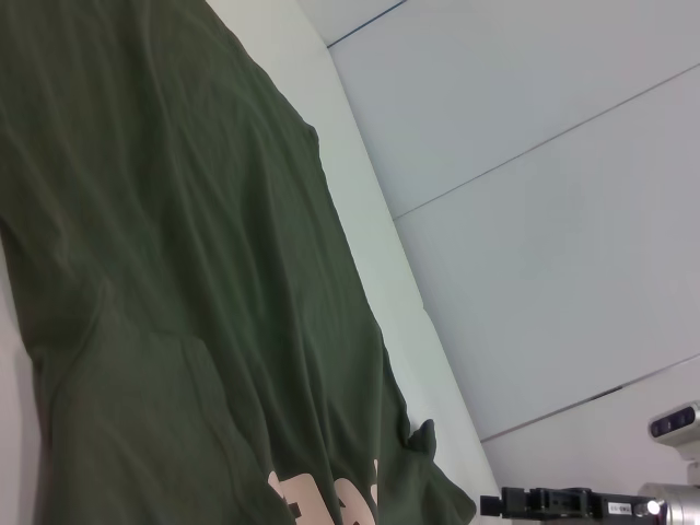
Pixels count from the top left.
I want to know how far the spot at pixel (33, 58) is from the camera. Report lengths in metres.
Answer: about 0.306 metres
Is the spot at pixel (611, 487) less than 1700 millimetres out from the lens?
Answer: yes
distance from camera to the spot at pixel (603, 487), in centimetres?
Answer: about 86.5 centimetres
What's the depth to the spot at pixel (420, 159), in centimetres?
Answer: about 112.0 centimetres
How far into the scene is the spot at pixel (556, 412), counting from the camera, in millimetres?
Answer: about 913 millimetres
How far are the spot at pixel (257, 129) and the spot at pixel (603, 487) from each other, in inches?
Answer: about 25.1 inches
